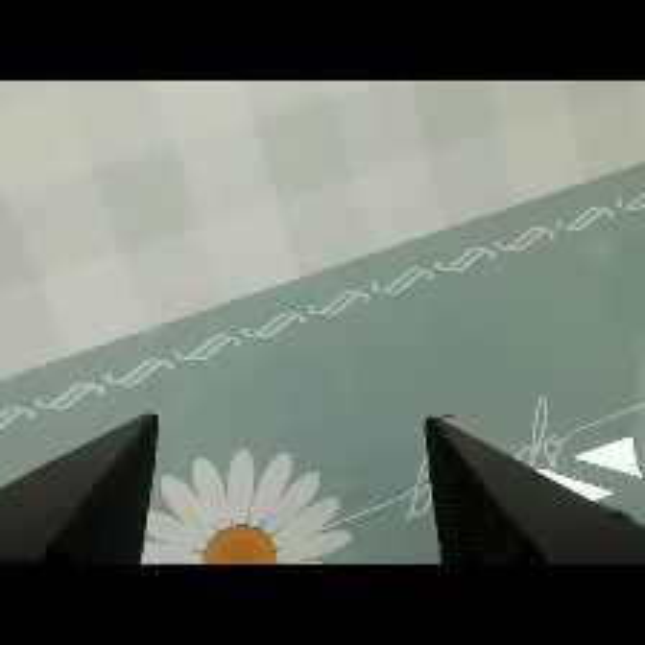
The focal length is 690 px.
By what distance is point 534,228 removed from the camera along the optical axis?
36.1 centimetres

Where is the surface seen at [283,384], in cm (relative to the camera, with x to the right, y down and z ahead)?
(-0.8, 2.6, 34.9)

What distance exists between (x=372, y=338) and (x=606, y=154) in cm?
15.7

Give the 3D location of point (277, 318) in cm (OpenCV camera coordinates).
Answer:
(-1.1, -0.8, 34.3)

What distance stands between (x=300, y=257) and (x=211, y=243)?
0.04 m

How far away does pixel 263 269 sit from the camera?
0.34 m

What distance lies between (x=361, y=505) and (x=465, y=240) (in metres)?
0.15

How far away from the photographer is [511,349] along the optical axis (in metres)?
0.37

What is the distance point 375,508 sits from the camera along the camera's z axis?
371 millimetres

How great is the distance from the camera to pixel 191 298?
1.095 ft

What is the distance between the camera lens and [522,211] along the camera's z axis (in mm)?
358

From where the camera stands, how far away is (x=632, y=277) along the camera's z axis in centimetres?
37.6

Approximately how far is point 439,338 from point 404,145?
100 mm

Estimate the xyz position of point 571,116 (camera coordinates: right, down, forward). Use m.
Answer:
(0.139, -0.112, 0.355)

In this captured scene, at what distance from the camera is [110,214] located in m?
0.32

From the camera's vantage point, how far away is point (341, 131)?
0.33 metres

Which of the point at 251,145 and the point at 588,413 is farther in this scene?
the point at 588,413

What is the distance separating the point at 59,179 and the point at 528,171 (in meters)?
0.23

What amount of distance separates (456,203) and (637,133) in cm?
10.6

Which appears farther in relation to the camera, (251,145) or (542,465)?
(542,465)
